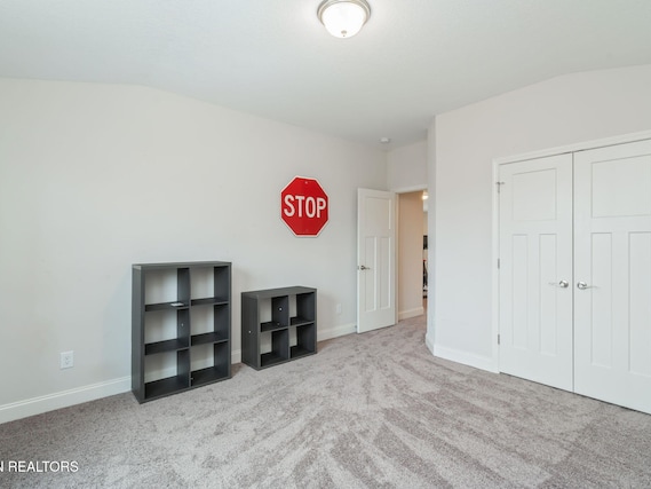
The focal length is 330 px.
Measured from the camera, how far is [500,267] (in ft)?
10.2

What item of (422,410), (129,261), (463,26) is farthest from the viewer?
(129,261)

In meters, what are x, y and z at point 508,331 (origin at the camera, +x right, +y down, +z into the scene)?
(1.75, 0.83, 3.07)

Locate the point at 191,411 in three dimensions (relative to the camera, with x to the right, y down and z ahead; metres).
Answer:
(-1.00, 1.25, 2.53)

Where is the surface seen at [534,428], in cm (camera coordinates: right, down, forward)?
(142, 125, 216)

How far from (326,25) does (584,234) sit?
2524mm

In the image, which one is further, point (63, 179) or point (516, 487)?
point (63, 179)

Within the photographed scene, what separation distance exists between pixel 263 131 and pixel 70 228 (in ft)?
6.66

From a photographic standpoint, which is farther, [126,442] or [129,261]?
[129,261]

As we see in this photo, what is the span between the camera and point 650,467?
5.83 feet

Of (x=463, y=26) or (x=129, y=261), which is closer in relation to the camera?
(x=463, y=26)

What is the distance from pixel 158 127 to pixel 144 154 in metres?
0.28

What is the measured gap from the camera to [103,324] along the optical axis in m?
2.82

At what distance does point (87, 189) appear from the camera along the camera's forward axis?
9.05 ft

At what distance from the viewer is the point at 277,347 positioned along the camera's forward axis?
12.2 ft

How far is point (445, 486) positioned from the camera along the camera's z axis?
66.0 inches

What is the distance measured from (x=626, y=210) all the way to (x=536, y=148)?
2.81 ft

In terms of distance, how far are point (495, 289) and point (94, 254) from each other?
3577mm

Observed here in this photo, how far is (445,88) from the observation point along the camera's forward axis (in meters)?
2.94

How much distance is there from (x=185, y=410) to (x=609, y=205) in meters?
3.63

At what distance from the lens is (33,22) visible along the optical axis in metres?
1.98

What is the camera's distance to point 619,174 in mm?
2432

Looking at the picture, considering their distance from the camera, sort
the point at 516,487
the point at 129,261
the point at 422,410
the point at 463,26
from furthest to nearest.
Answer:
the point at 129,261 > the point at 422,410 > the point at 463,26 > the point at 516,487
